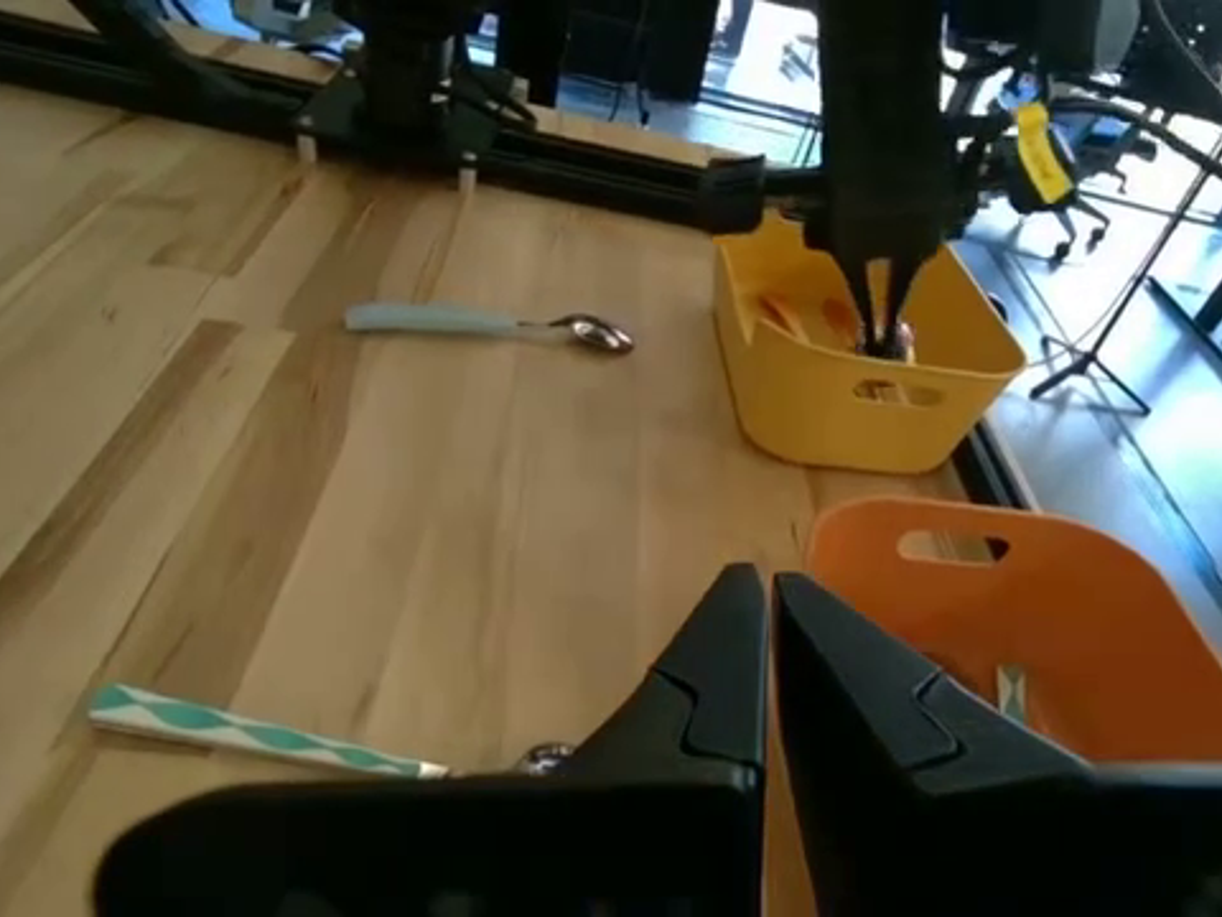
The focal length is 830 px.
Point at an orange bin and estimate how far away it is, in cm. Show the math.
Position in the image: (1062, 612)
Edges: (1018, 692), (1112, 540)
Size in the image = sqrt((1112 - 1018)^2 + (692 - 540)^2) = 179 px
Real size ≈ 7.5 cm
Distance from the camera = focal length * real size / size in the image = 830 * 7.5 / 179 = 34.8 cm
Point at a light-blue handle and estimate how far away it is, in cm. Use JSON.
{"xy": [378, 317], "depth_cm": 43.7}
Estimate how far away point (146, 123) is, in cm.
54.5
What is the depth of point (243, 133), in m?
0.566
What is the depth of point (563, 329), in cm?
48.2
